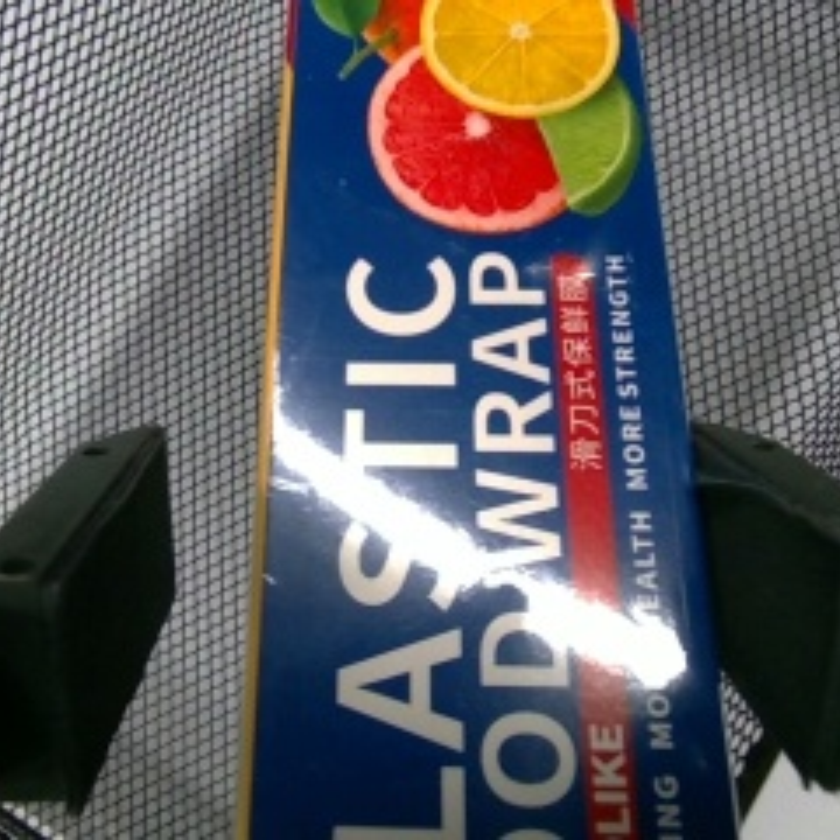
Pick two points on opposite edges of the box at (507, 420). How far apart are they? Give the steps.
Real span ≈ 4.5 cm
Opposite edges: (264, 420), (684, 420)
Span in the image = 684 − 264 = 420 px
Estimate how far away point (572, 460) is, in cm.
8.0
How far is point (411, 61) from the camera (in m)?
0.095
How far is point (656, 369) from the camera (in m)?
0.083
